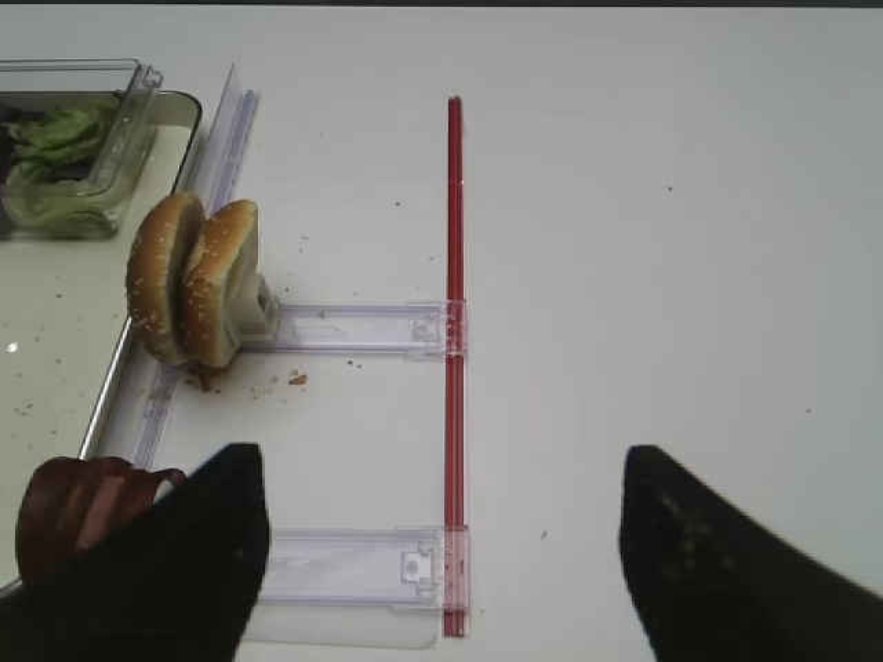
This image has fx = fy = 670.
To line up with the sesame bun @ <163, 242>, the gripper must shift left.
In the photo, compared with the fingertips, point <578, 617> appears lower.
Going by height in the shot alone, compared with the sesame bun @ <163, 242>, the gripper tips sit lower.
